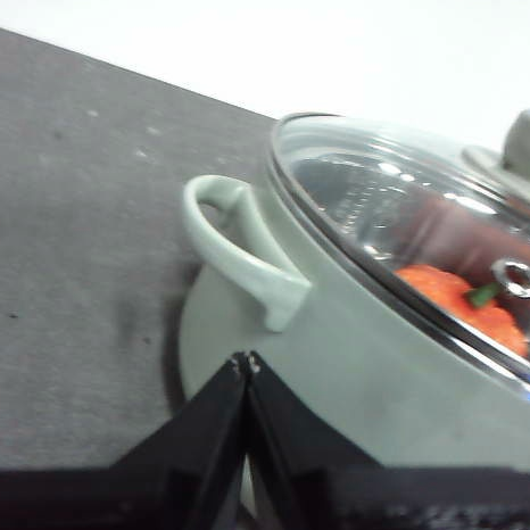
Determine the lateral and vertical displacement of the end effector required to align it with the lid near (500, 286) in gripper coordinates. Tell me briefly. Move 5.4 inches right and 1.4 inches down.
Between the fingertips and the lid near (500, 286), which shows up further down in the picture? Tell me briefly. In the picture, the fingertips appear further down.
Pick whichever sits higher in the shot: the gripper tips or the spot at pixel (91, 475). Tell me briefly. The gripper tips are higher in the shot.
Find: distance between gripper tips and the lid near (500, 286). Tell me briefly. Around 7.8 inches to the lid near (500, 286).
